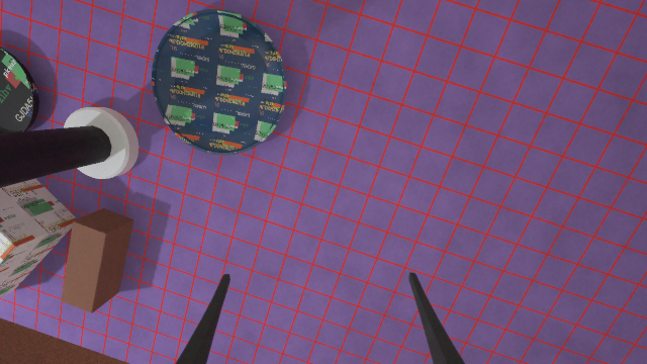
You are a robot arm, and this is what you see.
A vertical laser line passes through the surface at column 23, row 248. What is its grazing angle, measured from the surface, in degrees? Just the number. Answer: 1
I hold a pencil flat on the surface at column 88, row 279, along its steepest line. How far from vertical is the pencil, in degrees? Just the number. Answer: 90
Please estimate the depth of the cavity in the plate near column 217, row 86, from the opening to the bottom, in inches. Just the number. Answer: 0.5
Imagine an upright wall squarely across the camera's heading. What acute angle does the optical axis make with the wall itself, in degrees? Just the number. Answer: 15
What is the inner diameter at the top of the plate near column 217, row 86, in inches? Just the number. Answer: 6.1
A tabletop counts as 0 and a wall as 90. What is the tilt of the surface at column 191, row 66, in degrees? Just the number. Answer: 0
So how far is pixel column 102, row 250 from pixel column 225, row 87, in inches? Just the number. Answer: 10.0
